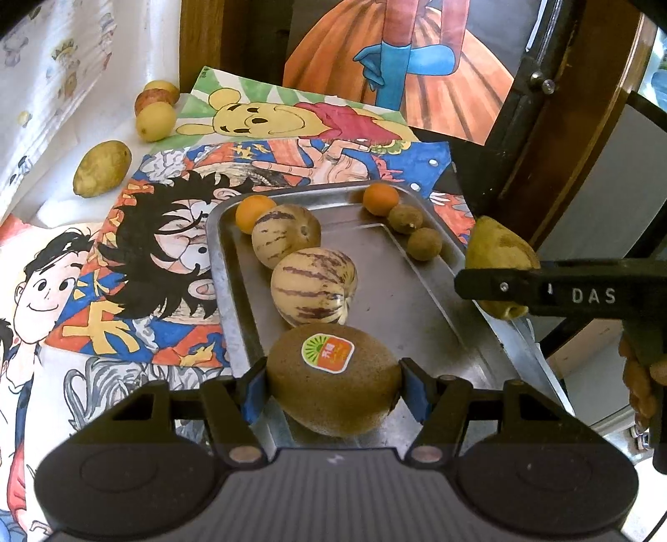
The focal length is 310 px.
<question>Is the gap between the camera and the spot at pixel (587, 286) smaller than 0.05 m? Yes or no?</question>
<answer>No.</answer>
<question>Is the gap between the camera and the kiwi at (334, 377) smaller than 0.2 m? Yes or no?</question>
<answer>Yes.</answer>
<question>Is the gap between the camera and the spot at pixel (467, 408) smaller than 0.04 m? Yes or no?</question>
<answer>No.</answer>
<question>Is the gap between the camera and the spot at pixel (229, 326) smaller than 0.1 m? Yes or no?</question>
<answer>No.</answer>
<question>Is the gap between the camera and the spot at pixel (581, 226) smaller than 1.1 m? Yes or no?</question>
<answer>Yes.</answer>
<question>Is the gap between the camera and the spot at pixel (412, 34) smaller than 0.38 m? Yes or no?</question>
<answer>No.</answer>
